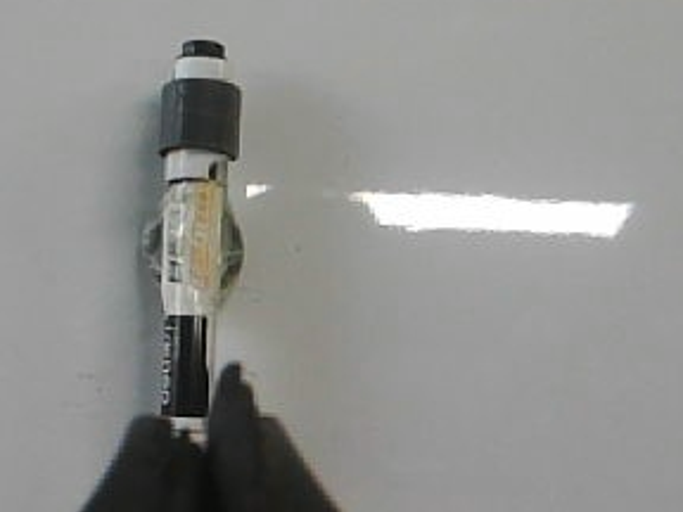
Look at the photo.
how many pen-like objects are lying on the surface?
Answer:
one
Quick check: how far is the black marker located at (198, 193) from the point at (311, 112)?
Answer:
That's roughly 5.5 cm.
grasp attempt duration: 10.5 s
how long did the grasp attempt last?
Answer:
10.5 s
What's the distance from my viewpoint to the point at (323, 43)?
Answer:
That's 36.2 cm.
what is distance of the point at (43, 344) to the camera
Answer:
About 34.4 cm from the camera.
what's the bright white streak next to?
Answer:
the pen-like object
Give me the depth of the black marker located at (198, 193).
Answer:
It's about 32.4 cm away.
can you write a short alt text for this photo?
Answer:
a dark gripper reaches the end of a black and white pen-like object on a shiny grey surface.
